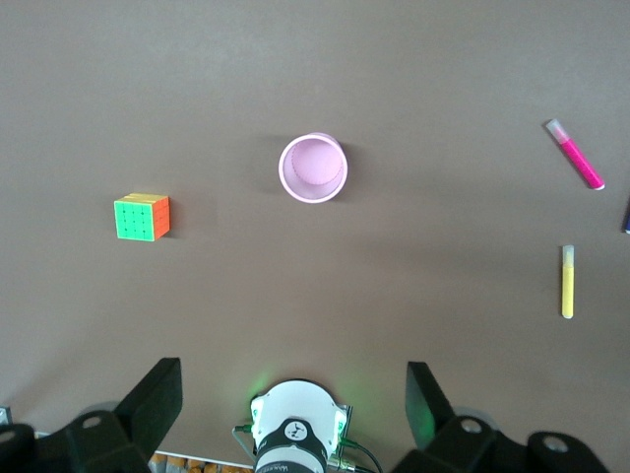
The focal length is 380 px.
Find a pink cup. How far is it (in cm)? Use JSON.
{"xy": [313, 165], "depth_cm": 58.9}
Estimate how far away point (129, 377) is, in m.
0.756
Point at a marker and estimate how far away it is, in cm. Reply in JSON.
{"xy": [565, 142], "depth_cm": 55.5}
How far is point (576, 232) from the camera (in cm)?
60.5
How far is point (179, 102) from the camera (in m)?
0.579
